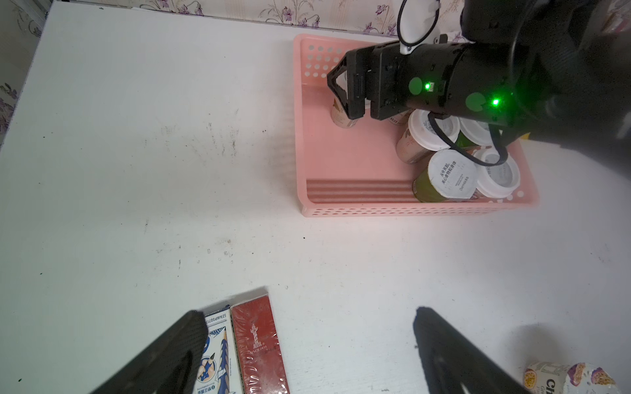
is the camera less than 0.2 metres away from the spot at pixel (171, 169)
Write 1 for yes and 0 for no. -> 0
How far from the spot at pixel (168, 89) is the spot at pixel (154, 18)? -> approx 153 millimetres
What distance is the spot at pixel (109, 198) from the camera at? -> Looks like 296 millimetres.
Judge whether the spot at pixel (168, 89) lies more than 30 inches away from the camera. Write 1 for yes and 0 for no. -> 0
